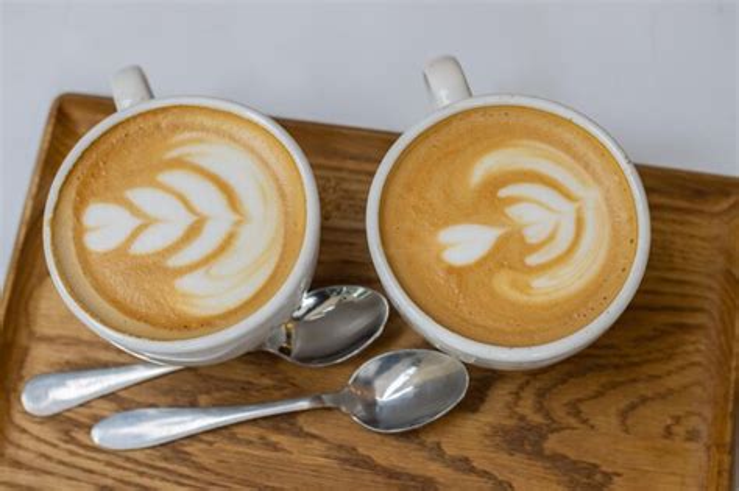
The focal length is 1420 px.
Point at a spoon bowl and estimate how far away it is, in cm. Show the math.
Position in the image: (404, 390)
Endpoints: (342, 406), (466, 374)
Size in the image = sqrt((466 - 342)^2 + (406 - 374)^2) = 128 px
Actual size ≈ 4.6 cm
Distance from the camera = focal length * actual size / size in the image = 1420 * 4.6 / 128 = 51.0 cm
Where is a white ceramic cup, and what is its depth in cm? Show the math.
Position in the image: (438, 334)
Endpoints: (435, 60), (544, 365)
Size in the image = sqrt((544 - 435)^2 + (365 - 60)^2) = 324 px
Actual size ≈ 10.9 cm
Distance from the camera = focal length * actual size / size in the image = 1420 * 10.9 / 324 = 47.8 cm
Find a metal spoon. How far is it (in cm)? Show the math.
Position in the image: (362, 399)
Endpoints: (91, 434), (468, 381)
Size in the image = sqrt((468 - 91)^2 + (434 - 381)^2) = 381 px
Actual size ≈ 13.6 cm
Distance from the camera = focal length * actual size / size in the image = 1420 * 13.6 / 381 = 50.7 cm
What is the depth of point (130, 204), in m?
0.502
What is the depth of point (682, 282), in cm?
52.9
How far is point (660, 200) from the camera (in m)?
0.542
